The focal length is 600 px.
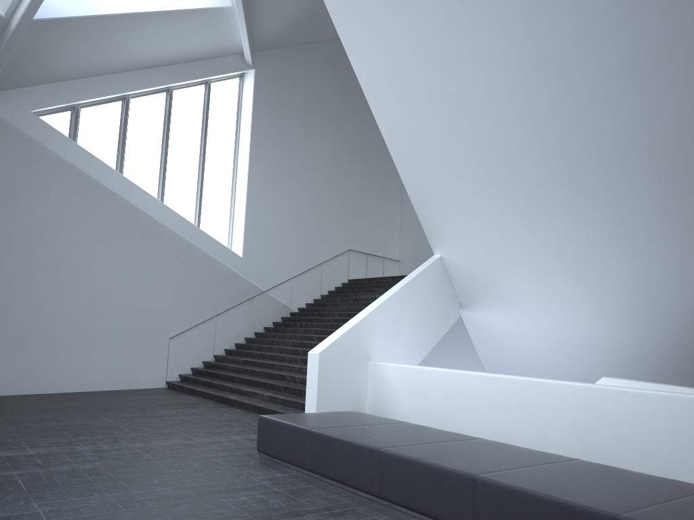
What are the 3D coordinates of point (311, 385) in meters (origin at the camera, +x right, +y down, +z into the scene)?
(-0.60, 2.13, 10.19)

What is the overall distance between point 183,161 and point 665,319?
12679 millimetres

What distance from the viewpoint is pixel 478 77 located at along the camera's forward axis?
9.69m

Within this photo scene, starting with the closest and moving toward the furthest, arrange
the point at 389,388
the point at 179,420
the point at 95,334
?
the point at 179,420 < the point at 389,388 < the point at 95,334

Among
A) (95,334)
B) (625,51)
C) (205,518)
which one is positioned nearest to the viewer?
(205,518)

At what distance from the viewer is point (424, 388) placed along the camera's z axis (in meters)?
10.5

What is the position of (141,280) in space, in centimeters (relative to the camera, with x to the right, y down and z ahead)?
(-517, 52, 1510)

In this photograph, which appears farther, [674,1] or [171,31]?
[171,31]

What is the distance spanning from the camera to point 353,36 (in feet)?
36.6

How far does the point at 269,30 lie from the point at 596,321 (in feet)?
40.3

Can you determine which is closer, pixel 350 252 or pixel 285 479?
pixel 285 479

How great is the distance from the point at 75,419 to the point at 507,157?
338 inches

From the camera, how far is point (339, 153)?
71.3 ft

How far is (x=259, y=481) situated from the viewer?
6.43 metres

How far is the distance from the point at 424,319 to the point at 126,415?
23.0 feet

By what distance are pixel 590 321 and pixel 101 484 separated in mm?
10234

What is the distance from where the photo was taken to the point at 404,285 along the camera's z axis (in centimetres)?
1341

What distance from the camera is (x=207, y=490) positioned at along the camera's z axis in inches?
235

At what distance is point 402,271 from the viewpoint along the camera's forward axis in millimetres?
24406

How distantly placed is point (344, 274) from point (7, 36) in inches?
520

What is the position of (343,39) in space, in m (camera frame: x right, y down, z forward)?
(-0.07, -4.20, 11.46)

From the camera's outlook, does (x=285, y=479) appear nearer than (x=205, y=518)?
No

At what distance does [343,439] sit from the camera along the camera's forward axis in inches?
236
